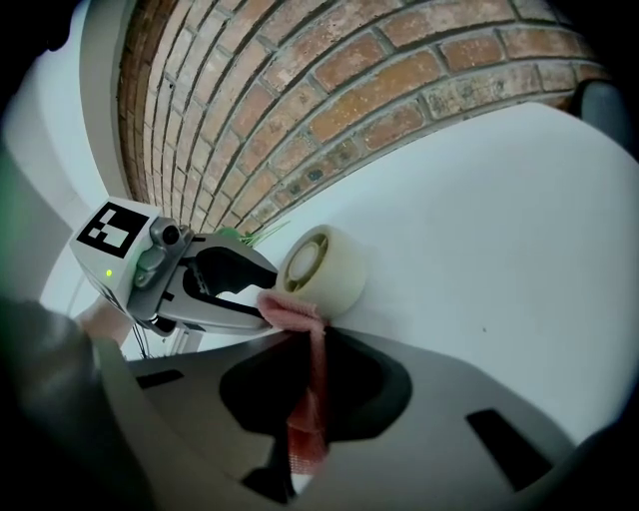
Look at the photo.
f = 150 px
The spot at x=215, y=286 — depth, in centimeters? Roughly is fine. 16 centimeters
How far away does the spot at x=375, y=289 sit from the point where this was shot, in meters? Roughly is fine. 0.11 meters
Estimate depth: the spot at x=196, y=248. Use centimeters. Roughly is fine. 13 centimeters
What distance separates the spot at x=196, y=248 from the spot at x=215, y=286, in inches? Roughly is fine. 2 inches
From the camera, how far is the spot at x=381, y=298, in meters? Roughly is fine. 0.10 meters
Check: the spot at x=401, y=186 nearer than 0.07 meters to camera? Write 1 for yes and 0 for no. 0
